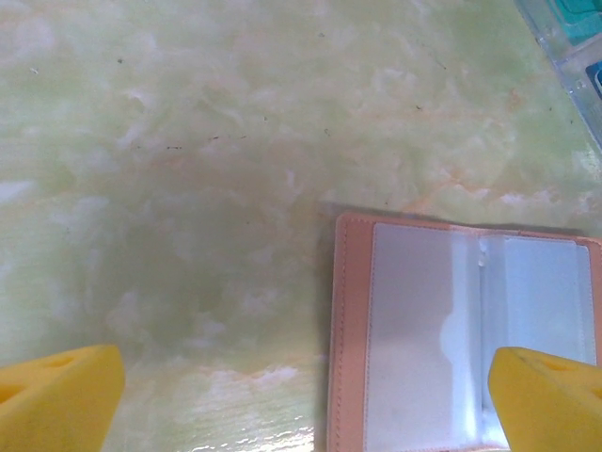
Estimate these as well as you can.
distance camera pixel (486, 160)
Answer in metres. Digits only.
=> 0.196
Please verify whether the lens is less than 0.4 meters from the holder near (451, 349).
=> Yes.
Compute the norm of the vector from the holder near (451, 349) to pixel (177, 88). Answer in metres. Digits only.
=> 0.166
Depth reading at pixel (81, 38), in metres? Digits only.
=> 0.143
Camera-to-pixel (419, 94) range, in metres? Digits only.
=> 0.188
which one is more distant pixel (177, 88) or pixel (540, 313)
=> pixel (540, 313)
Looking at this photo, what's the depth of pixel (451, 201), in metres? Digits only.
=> 0.186
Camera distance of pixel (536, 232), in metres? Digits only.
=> 0.200
